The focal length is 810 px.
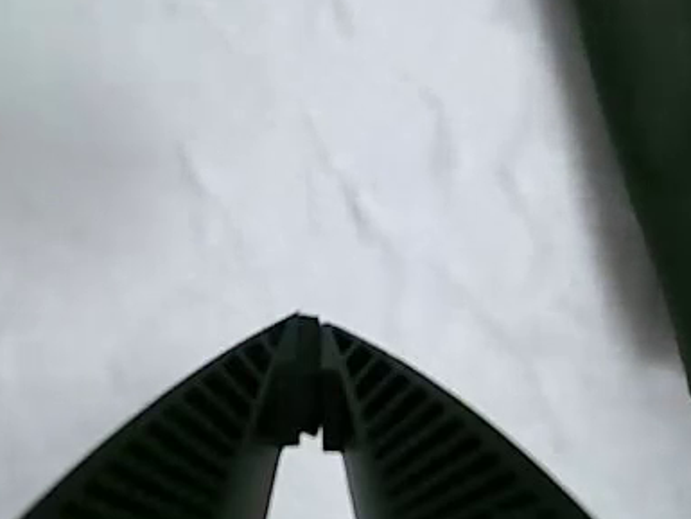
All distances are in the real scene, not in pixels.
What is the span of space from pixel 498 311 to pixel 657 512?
0.064 metres

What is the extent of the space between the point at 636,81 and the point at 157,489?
0.116 m

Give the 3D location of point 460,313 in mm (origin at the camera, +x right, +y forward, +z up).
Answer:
(26, 183, -12)

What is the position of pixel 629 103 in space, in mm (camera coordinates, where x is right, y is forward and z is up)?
(56, 157, 31)

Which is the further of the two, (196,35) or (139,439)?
(196,35)

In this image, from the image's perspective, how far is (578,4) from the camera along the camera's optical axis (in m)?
0.156

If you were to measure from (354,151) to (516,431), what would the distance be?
0.075m

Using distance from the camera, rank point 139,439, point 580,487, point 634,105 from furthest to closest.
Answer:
point 580,487, point 634,105, point 139,439

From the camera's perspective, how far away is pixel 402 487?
0.095 m

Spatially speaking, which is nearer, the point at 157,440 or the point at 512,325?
the point at 157,440

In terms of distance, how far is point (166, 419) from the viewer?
10.6 cm

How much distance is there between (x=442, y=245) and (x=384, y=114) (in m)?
0.032

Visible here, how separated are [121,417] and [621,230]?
12.3cm

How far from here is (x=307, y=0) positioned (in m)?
0.167

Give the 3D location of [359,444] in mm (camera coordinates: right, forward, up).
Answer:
(2, 104, -23)

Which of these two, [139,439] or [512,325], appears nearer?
[139,439]

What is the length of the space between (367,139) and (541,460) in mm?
86

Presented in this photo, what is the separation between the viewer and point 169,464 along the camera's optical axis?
0.320ft

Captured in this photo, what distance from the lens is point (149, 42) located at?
0.171 m

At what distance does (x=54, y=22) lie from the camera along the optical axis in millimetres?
171

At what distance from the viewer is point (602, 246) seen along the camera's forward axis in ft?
0.583

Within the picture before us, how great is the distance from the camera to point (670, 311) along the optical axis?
0.171 meters

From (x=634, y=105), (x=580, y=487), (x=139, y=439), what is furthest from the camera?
(x=580, y=487)
